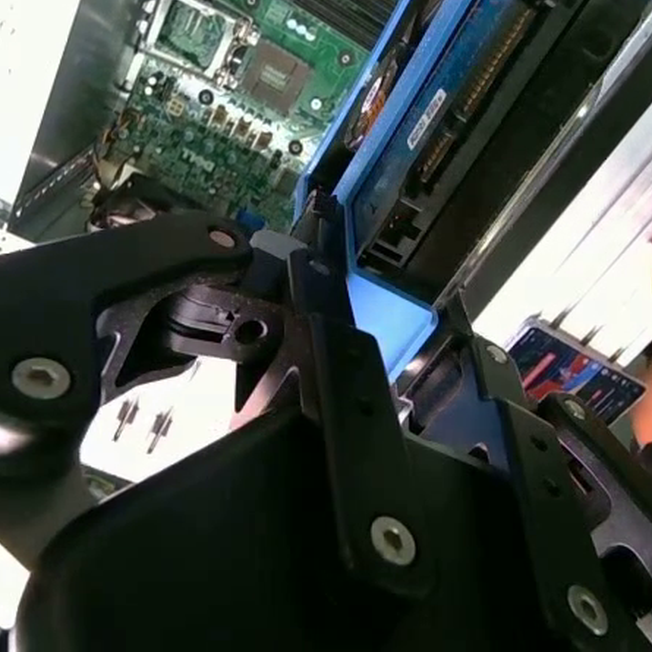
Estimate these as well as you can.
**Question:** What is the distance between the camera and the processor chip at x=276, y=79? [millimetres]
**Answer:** 416 millimetres

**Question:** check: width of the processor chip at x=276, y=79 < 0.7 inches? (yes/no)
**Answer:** no

